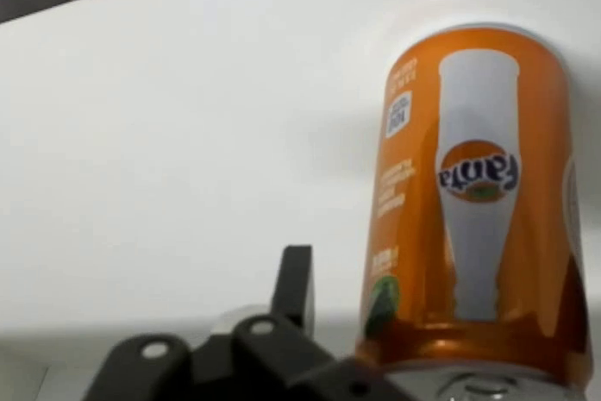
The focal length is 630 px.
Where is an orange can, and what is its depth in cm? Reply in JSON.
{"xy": [473, 279], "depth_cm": 14.8}
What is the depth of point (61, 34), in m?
0.205
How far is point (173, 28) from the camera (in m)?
0.197
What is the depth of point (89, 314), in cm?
42.1
